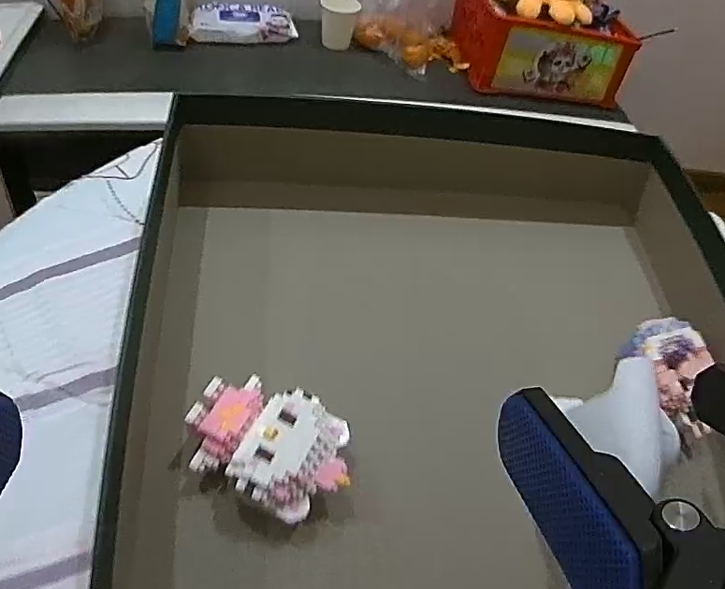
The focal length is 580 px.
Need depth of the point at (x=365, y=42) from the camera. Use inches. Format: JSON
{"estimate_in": 39.2}
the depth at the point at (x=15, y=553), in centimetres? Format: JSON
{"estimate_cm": 16.6}
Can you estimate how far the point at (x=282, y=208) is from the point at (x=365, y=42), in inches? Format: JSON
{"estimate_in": 32.4}
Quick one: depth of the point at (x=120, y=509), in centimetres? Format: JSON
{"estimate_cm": 15.8}
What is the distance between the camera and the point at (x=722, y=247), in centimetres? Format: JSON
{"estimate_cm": 25.8}
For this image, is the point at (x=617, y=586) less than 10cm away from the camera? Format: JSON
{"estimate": true}
